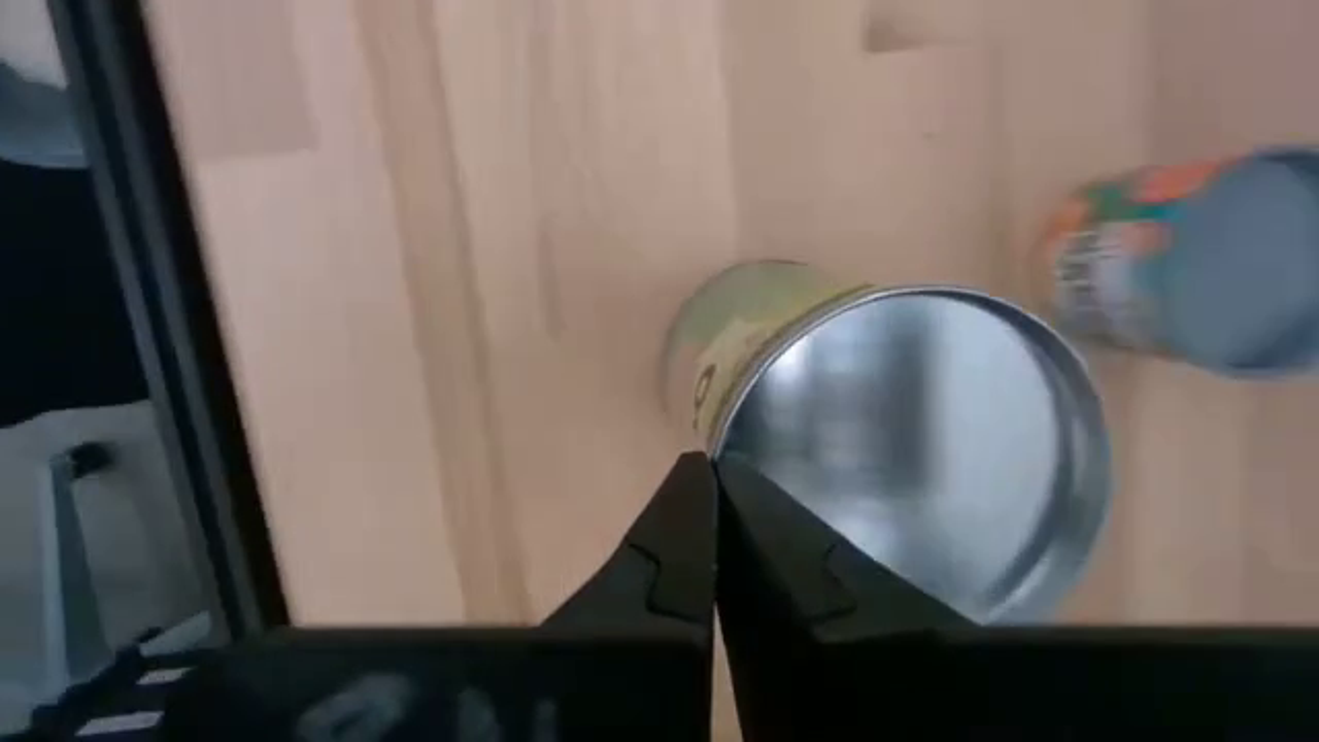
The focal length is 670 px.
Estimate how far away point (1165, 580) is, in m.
0.25
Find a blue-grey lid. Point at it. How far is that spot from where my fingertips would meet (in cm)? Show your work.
Where the fingertips would meet: at (723, 483), depth ≈ 10.9 cm
Blue-grey lid: at (1243, 256), depth ≈ 17.9 cm
Ahead = object depth − fingertip depth = 17.9 − 10.9 = 7.0 cm
Right of the fingertips ≈ 14.8 cm
Down from the fingertips ≈ -4.9 cm
Total distance = √(ahead² + right² + down²) = √(7.0² + 14.8² + (-4.9)²) = 17.1 cm
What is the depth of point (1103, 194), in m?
0.21
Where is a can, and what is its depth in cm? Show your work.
Location: (1179, 275)
Edges: (1178, 165), (1178, 357)
Apparent size = 357 − 165 = 192 px
True size ≈ 5.4 cm
Distance = focal length × true size / apparent size = 670 × 5.4 / 192 = 18.8 cm
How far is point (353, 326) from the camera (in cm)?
23.6
